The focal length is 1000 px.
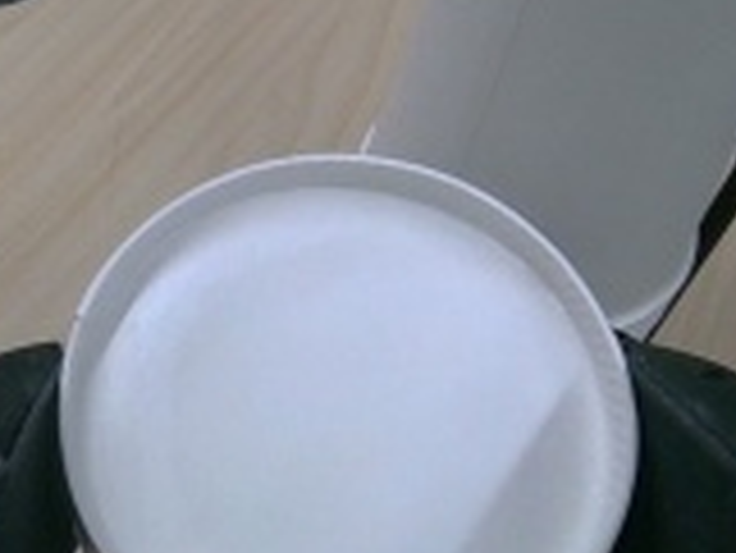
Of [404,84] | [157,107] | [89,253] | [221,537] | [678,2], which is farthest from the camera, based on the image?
[157,107]

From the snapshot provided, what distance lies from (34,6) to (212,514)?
1.203ft

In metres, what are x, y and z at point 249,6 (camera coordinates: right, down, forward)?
(-0.051, -0.111, 0.418)

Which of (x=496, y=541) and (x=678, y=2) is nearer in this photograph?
(x=496, y=541)

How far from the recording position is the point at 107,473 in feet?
0.277

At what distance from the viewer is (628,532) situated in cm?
9.6

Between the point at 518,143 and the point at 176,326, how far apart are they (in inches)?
3.72

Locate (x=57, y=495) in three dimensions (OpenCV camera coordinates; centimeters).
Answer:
(-2.9, 2.0, 8.9)

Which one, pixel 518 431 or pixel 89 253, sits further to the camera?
pixel 89 253

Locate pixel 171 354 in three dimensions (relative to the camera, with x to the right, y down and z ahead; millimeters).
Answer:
(-18, 7, 91)

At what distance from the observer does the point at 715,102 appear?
16.8 cm

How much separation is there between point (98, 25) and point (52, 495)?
34.7 cm

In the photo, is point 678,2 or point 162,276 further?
point 678,2

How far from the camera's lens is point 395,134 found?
0.647 feet

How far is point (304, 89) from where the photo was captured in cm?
39.4

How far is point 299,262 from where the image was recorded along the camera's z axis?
0.317 feet

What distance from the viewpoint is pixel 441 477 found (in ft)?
0.291

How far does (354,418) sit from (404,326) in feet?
0.035

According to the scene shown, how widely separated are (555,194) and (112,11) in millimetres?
284

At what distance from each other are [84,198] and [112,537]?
0.281 metres

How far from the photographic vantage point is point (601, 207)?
179mm

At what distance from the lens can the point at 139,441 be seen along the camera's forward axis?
8.6 cm

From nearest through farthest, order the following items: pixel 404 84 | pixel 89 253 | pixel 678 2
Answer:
pixel 678 2, pixel 404 84, pixel 89 253
